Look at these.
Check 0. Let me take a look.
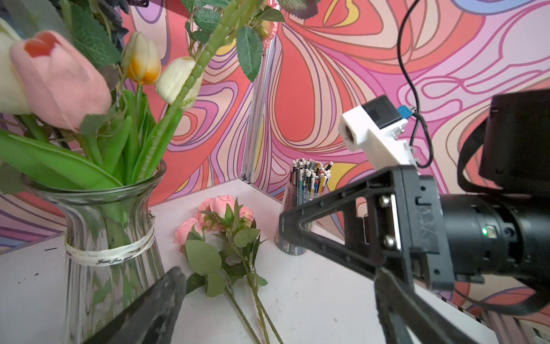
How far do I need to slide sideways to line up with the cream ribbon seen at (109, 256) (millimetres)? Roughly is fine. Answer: 155 to the left
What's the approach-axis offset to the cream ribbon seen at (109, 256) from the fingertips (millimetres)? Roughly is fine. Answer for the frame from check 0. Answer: 63
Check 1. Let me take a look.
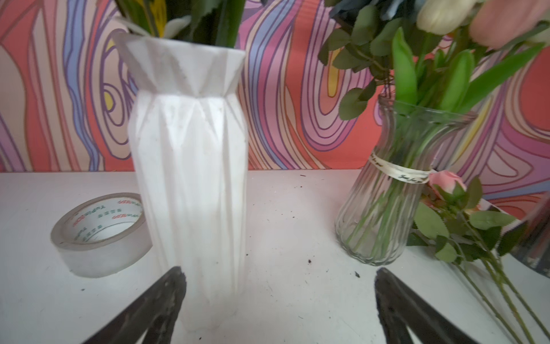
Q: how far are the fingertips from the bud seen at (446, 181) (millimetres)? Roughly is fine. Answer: 415
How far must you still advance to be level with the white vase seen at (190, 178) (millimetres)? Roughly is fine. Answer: 38
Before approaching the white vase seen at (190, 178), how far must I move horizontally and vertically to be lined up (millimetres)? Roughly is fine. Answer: 51 to the left, 32 up
